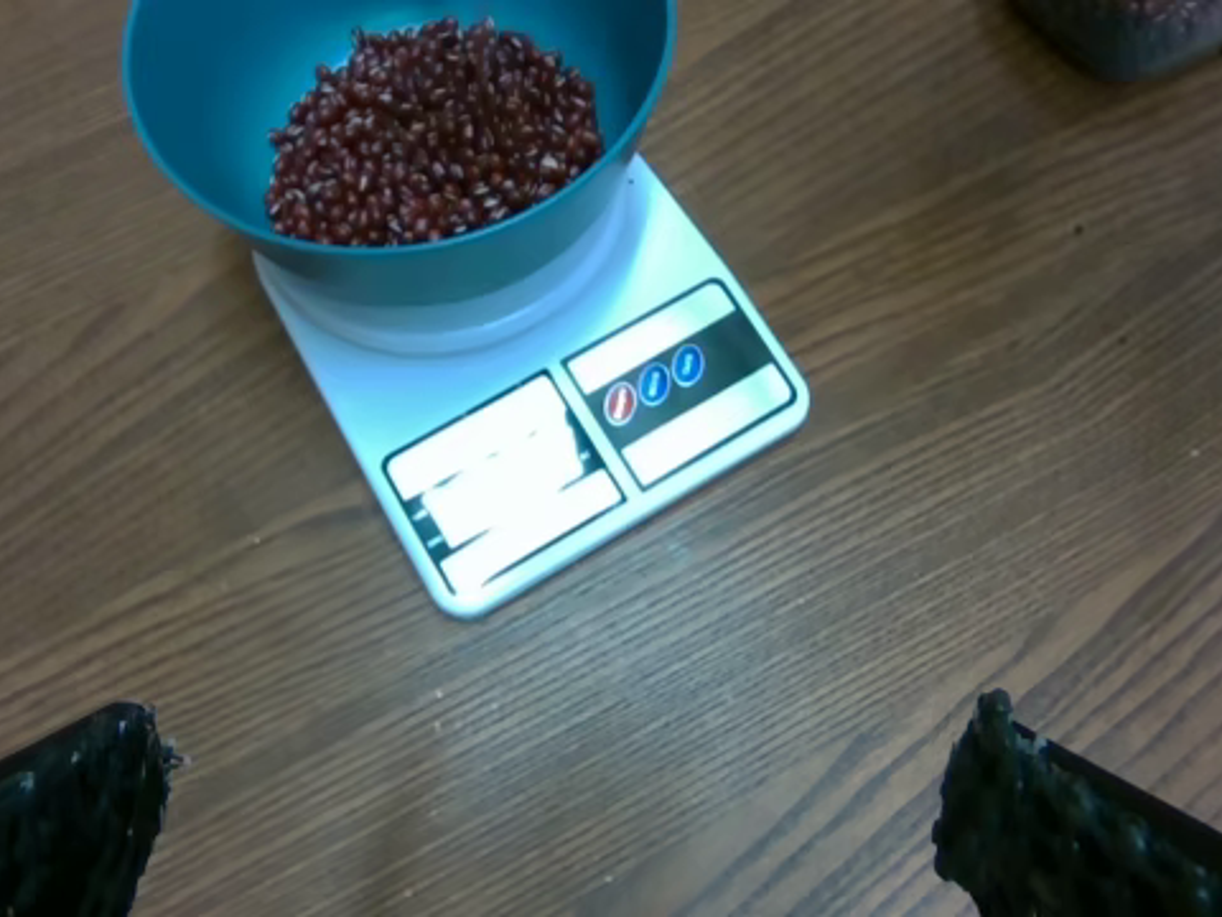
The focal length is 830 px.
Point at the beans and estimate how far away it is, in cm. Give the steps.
Pixel: (431, 128)
Endpoints: (273, 155), (593, 108)
Size in the image = √((593 - 273)² + (155 - 108)²) = 323 px
Actual size ≈ 11.8 cm
Distance = focal length × actual size / size in the image = 830 × 11.8 / 323 = 30.3 cm
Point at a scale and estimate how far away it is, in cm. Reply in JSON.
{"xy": [512, 551], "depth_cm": 28.1}
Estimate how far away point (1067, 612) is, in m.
0.284
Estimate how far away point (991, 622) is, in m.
0.284
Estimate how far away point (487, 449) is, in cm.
28.9
